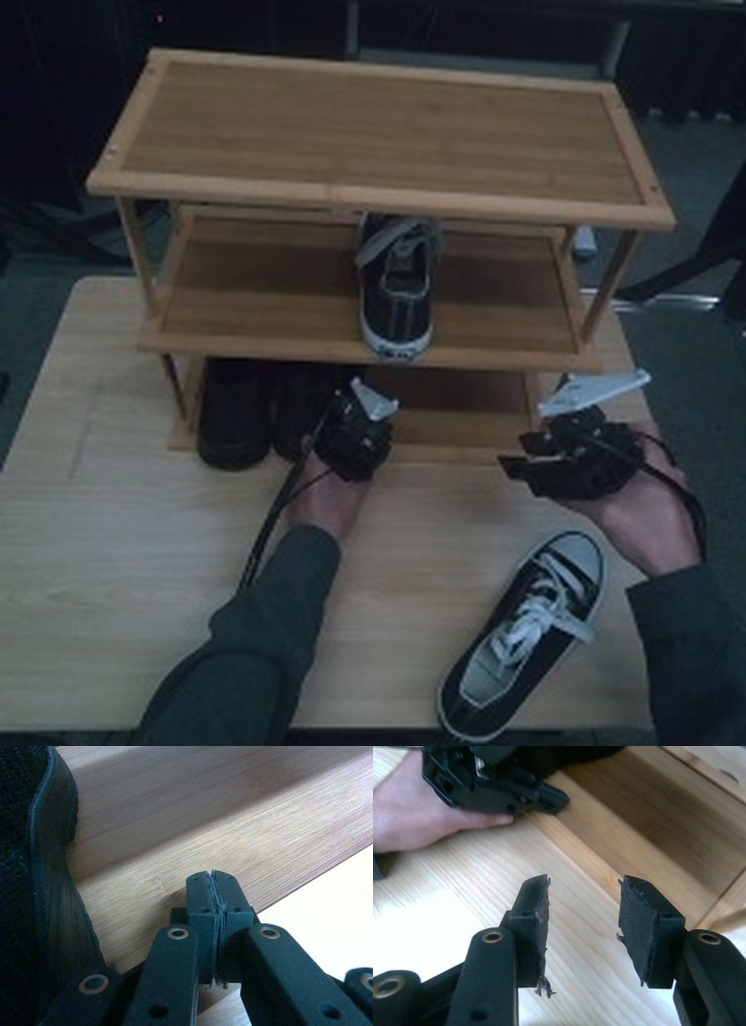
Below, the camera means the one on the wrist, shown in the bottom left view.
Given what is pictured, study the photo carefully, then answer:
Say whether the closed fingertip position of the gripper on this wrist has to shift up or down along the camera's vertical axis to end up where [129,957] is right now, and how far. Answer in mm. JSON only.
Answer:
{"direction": "down", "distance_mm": 23}

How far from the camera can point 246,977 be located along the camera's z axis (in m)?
0.07

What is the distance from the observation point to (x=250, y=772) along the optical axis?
172 millimetres

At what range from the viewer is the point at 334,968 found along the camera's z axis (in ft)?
0.34

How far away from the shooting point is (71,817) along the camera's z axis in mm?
152

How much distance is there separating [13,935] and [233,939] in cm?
6.6

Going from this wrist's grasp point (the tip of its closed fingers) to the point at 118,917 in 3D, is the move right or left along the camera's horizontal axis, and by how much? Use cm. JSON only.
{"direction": "left", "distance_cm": 4.0}

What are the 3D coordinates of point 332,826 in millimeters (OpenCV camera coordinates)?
(84, -34, 144)

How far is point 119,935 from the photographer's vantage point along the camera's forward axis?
0.367ft

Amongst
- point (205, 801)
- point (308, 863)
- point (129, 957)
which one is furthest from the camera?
point (205, 801)

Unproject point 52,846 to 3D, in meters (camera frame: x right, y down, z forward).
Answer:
(-0.053, -0.015, 0.098)

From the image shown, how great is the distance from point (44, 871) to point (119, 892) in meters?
0.04

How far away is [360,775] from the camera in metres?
0.17

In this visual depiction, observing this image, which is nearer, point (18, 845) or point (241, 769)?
point (18, 845)

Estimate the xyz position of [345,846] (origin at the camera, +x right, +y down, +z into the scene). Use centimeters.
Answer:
(8.6, -2.1, 13.6)

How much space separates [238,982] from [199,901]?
28 millimetres

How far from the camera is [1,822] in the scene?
85 millimetres

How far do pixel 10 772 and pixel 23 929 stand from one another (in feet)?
0.21

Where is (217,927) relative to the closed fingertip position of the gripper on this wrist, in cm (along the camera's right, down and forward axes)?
(0.0, 0.5, -3.7)

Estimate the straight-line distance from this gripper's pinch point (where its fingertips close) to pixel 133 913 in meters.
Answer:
0.03

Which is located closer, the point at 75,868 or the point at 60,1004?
the point at 60,1004

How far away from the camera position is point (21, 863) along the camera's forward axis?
3.40 inches

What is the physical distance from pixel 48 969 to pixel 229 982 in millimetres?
57

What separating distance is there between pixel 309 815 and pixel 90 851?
0.419 ft

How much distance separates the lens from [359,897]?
121mm

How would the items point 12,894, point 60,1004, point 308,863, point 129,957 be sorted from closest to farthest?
point 60,1004, point 12,894, point 129,957, point 308,863

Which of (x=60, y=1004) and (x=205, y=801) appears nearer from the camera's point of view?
(x=60, y=1004)
